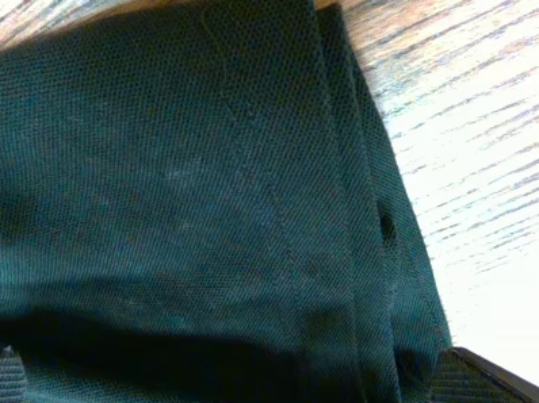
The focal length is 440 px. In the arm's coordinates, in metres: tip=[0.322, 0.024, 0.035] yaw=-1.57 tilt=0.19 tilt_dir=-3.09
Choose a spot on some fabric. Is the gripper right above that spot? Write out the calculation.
Fabric: at (110, 202)
Going straight down, the gripper lands at: (226, 255)
Error right in the picture ≈ -0.031 m
Error up in the picture ≈ 0.018 m
Picture right, in the arm's axes = (cos(yaw), sin(yaw)) = (cos(-1.57), sin(-1.57)) = (0.001, -1.000)
Picture up, in the arm's axes = (-sin(yaw), cos(yaw)) = (1.000, 0.001)
Move = error right × picture right + error up × picture up = -0.031 × (0.001, -1.000) + 0.018 × (1.000, 0.001) = (0.018, 0.031) m
Target = tip + move = (0.322, 0.024) + (0.018, 0.031) = (0.340, 0.055) m
Distance to move = √(0.018² + 0.031²) = 0.036 m
Lined up (within 0.02 m)? 0.036 ≥ 0.02, so no
